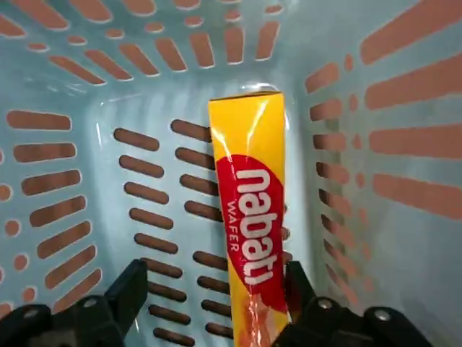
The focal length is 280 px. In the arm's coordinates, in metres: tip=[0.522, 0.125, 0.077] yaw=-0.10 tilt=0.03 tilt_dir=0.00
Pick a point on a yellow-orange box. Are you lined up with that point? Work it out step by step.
Yellow-orange box: at (250, 224)
Going straight down, the gripper lands at: (221, 227)
Error right in the image ≈ 0.018 m
Error up in the image ≈ 0.028 m
Image right, in the arm's axes = (cos(yaw), sin(yaw)) = (cos(-0.10), sin(-0.10)) = (0.995, -0.100)
Image up, in the arm's axes = (-sin(yaw), cos(yaw)) = (0.100, 0.995)
Move = error right × image right + error up × image up = 0.018 × (0.995, -0.100) + 0.028 × (0.100, 0.995) = (0.021, 0.026) m
New position = tip + move = (0.522, 0.125) + (0.021, 0.026) = (0.543, 0.151) m
Length of the move = √(0.021² + 0.026²) = 0.033 m
Lined up (within 0.02 m)? 0.033 ≥ 0.02, so no
